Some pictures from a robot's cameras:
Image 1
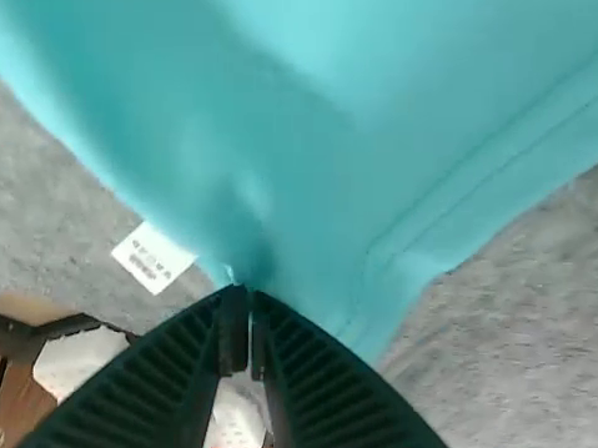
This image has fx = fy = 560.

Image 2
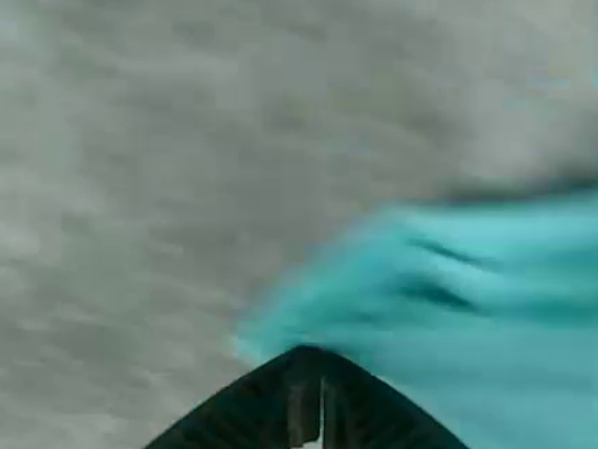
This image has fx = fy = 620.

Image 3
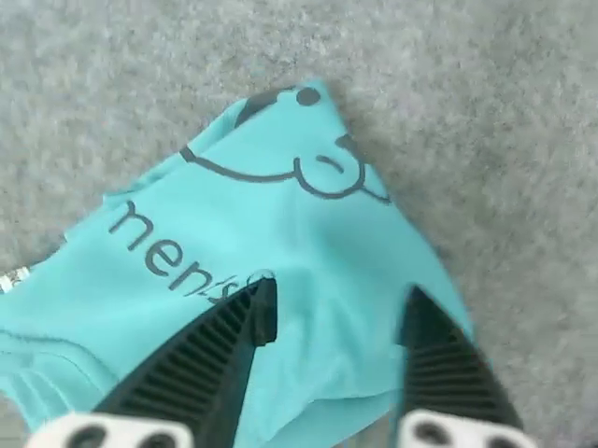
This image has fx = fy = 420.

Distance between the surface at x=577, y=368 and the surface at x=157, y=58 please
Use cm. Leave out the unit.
24.6

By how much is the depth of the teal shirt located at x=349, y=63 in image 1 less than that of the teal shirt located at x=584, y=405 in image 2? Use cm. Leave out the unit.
2.1

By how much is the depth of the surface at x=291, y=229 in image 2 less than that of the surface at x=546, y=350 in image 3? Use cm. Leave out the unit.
8.8

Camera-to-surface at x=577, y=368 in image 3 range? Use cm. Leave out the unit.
21.0

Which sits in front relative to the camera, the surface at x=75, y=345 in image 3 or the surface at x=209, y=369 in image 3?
surface at x=209, y=369 in image 3

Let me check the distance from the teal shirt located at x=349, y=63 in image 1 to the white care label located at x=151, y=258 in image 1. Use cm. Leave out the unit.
10.3

